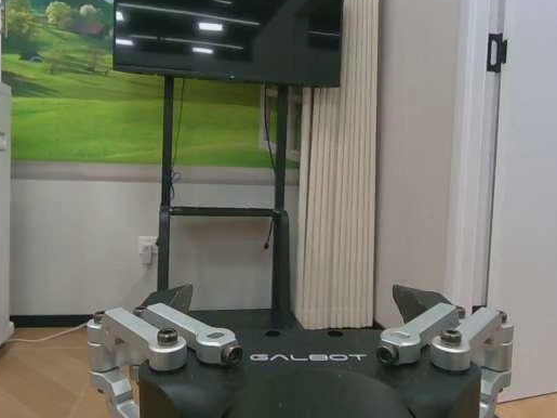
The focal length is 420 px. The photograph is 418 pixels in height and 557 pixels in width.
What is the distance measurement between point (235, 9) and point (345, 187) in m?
0.915

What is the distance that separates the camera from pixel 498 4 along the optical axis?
4.518ft

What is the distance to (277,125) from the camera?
2035 mm

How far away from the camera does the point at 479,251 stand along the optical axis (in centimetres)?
144.1

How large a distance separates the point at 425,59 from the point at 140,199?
1.372 m

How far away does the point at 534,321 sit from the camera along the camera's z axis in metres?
1.505

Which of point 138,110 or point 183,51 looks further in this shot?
point 138,110

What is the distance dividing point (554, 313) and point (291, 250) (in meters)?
1.083

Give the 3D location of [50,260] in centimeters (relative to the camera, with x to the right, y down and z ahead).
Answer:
(-104.6, 23.6, 191.9)

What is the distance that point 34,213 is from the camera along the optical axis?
74.21 inches

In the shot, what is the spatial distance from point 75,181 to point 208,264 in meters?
0.721

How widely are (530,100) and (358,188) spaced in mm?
793

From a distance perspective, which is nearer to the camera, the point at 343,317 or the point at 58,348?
the point at 58,348

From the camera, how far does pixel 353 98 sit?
194.4 cm

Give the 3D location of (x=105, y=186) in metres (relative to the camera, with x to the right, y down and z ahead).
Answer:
(-0.796, -0.101, 1.927)

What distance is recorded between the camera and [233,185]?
2.031 metres

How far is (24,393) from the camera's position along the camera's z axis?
1.399m

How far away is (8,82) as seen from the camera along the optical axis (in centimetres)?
180.3

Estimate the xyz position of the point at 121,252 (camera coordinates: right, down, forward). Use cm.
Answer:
(-73.4, 20.6, 197.0)

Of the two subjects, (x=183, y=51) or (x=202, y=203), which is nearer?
(x=183, y=51)

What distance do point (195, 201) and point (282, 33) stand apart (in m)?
0.859
